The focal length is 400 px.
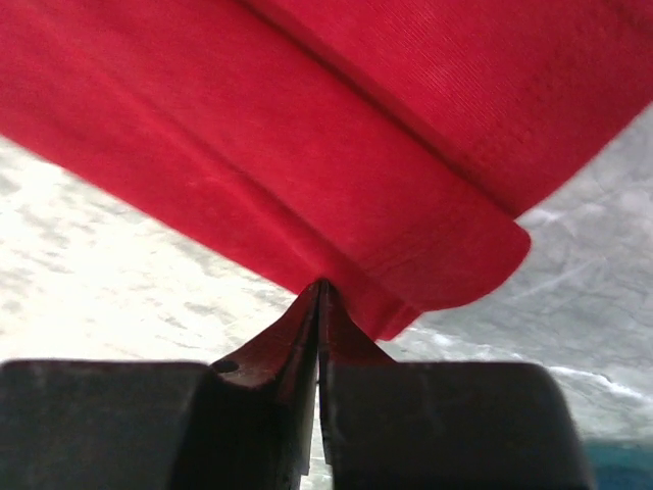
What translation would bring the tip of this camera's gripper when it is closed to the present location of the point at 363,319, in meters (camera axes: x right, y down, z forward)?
(0.016, 0.010, 0.002)

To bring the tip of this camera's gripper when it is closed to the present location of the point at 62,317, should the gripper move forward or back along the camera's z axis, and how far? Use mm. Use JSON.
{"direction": "forward", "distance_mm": 77}

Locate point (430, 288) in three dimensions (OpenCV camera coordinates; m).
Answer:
(0.030, 0.014, 0.127)

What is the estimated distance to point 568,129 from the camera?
0.096 m

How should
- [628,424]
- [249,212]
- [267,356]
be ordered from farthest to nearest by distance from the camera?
[628,424], [249,212], [267,356]

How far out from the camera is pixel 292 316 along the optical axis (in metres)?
0.107

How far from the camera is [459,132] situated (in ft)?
0.334

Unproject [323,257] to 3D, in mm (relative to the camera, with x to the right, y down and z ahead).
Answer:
(-4, 5, 141)

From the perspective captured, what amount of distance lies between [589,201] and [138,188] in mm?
145

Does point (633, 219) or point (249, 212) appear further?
point (249, 212)

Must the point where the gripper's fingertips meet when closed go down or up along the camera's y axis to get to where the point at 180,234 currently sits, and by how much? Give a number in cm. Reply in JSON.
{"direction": "up", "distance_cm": 2.2}

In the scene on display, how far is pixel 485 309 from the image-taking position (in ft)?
0.473

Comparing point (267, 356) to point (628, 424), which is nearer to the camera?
point (267, 356)

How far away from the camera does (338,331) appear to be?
9.6cm

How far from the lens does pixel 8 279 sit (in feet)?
0.697

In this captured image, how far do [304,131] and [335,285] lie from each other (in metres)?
0.057

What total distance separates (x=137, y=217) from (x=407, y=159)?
4.31 inches

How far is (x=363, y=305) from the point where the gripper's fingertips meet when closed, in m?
0.017

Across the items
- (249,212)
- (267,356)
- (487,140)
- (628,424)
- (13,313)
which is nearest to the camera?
(267,356)

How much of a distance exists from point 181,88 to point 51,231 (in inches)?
4.42

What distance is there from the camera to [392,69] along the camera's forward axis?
0.315 feet

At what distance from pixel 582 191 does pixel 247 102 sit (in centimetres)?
9.3

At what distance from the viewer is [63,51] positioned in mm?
117

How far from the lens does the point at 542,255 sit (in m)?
0.123

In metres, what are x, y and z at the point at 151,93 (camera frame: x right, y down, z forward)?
(-0.052, -0.043, 0.114)

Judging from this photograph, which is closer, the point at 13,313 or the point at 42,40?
the point at 42,40

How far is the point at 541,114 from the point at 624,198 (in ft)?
0.115
